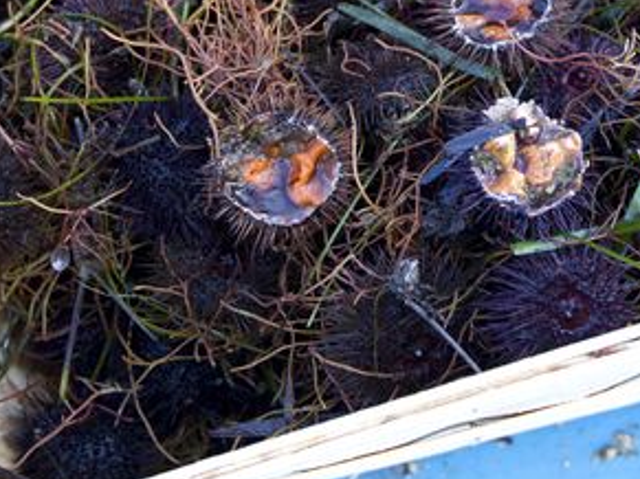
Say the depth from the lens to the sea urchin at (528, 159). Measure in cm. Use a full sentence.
Seen from the camera, the sea urchin at (528, 159) lies at a depth of 75.4 centimeters.
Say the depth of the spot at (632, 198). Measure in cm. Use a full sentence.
Seen from the camera, the spot at (632, 198) lies at a depth of 78.7 centimeters.
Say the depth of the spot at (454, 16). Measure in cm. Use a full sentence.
Seen from the camera, the spot at (454, 16) lies at a depth of 77.8 centimeters.
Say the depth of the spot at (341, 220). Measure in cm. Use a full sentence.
Seen from the camera, the spot at (341, 220) lies at a depth of 78.3 centimeters.
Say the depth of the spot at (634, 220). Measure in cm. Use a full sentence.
Seen from the camera, the spot at (634, 220) lies at a depth of 77.4 centimeters.
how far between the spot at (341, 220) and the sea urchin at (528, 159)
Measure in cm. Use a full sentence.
A straight line from the spot at (341, 220) to the sea urchin at (528, 159) would be 9.0 centimeters long.
